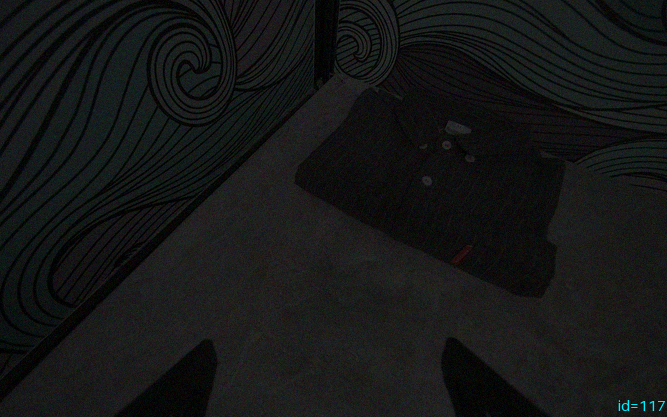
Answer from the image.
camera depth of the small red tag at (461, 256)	225 millimetres
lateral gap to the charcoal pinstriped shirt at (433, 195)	right: 116 millimetres
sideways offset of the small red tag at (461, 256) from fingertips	right: 131 millimetres
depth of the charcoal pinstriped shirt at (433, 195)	251 millimetres
